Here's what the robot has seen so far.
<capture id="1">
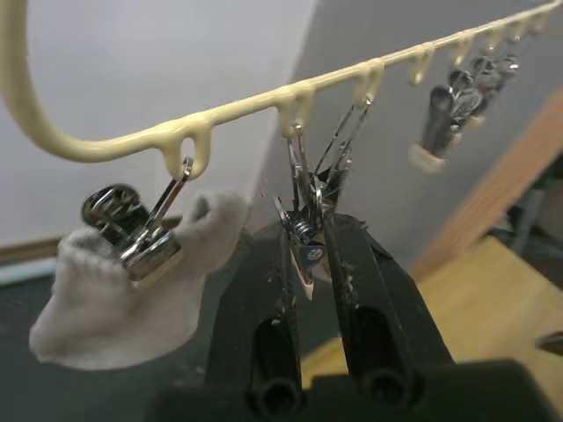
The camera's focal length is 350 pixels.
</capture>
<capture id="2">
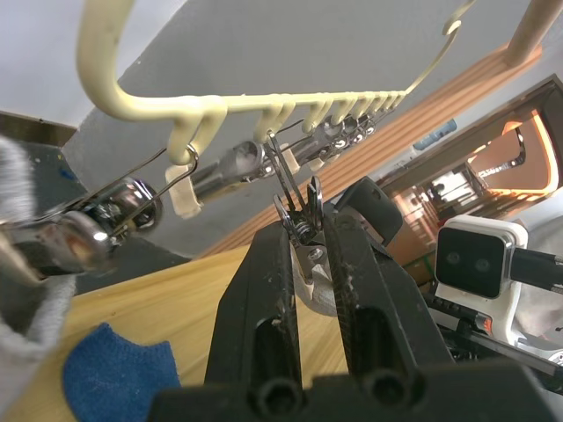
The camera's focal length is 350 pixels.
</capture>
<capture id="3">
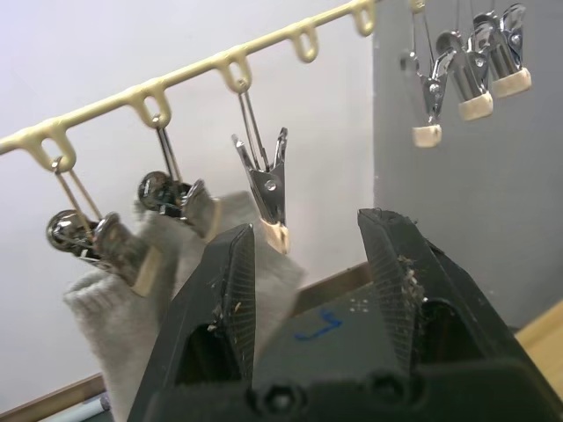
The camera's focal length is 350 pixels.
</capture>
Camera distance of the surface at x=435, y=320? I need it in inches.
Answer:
2.6 in
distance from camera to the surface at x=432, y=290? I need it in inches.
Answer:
2.6 in
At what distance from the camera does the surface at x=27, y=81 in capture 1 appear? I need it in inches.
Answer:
3.4 in
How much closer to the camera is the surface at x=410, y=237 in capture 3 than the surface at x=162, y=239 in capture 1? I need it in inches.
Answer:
1.0 in
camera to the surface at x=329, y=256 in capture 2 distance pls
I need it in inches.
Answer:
3.3 in
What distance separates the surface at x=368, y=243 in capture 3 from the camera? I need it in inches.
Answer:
3.9 in
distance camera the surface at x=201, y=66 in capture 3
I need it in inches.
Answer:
7.4 in
